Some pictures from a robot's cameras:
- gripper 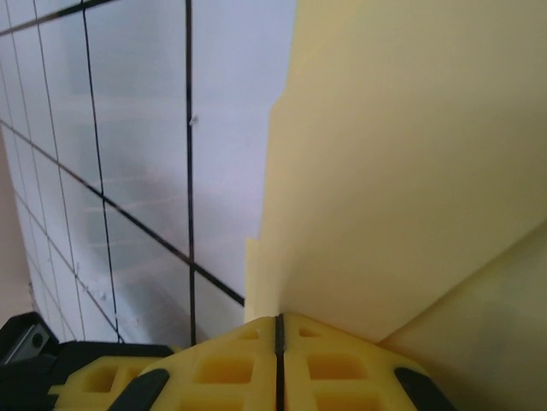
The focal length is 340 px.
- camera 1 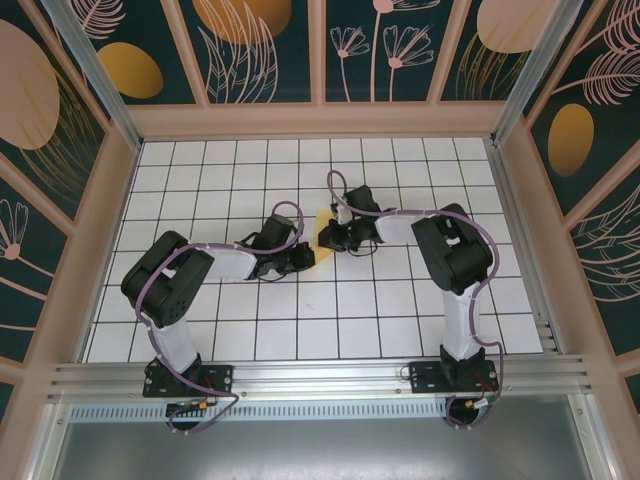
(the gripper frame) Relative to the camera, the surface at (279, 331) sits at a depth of three inches.
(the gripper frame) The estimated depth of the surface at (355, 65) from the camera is three inches.
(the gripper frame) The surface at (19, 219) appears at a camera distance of twenty-one inches.
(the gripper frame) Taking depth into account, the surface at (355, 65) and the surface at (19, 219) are twenty-five inches apart.
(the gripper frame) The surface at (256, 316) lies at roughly four inches from the camera.
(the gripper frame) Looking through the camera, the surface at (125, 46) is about six inches away.
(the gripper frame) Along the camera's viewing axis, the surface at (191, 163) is five inches out.
